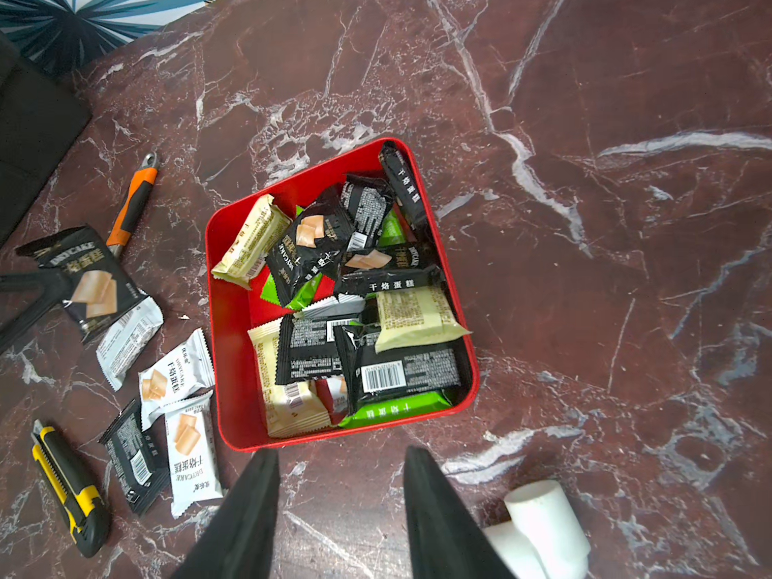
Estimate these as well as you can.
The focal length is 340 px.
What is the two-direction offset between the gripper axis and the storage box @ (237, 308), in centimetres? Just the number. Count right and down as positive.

(-9.4, 8.1)

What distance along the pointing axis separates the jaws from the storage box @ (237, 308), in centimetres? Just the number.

20.0

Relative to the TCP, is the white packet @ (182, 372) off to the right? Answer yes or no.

no

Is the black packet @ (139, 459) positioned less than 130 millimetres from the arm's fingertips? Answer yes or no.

no

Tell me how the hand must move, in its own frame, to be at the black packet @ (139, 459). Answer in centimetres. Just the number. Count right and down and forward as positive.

(-19.0, 20.6, 15.0)

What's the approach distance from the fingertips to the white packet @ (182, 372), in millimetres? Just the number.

189

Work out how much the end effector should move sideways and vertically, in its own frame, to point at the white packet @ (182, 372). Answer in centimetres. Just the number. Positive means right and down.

(-15.1, 14.2)

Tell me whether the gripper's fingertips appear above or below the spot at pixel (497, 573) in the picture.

above

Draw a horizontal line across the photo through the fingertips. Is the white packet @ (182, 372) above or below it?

above

